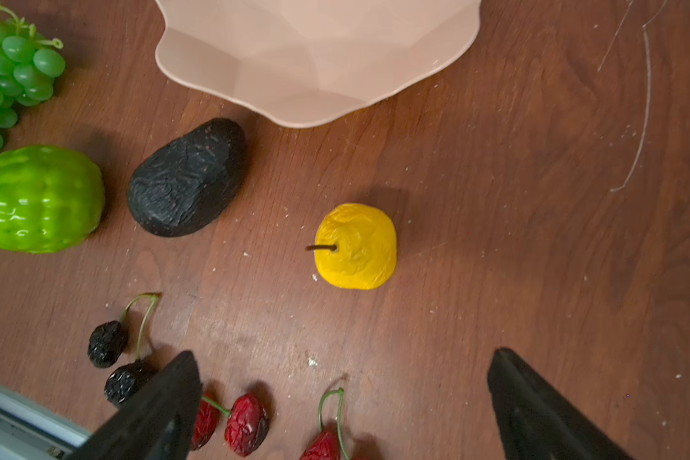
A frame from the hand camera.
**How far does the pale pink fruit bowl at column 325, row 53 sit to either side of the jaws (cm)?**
Left by 1.2 cm.

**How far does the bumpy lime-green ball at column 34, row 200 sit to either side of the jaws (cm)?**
Left by 20.5 cm.

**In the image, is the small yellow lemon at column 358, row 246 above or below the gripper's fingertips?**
Above.

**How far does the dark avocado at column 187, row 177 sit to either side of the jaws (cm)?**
Left by 9.9 cm.

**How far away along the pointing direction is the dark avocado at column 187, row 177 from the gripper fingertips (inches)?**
5.0 in.

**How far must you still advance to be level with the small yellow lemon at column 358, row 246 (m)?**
0.088 m.

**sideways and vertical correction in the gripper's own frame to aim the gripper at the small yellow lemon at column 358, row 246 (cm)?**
Right by 0.9 cm, down by 2.5 cm.

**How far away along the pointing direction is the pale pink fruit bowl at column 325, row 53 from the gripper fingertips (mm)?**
202 mm.

